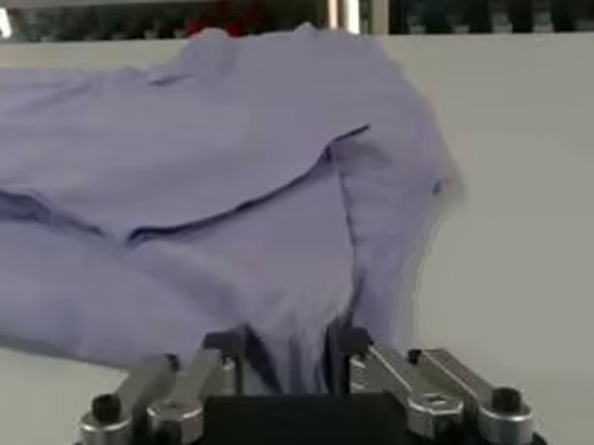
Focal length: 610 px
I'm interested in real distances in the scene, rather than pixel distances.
Q: distance between point [431, 102] and point [225, 103]?
Answer: 0.147 m
How far into the scene is point [159, 22], counting from the camera?
Answer: 1.309 m
Distance of point [585, 359] from the lens?
Answer: 0.238 m
How far is point [129, 32] from me, looking through this camera?
Answer: 1.319 m
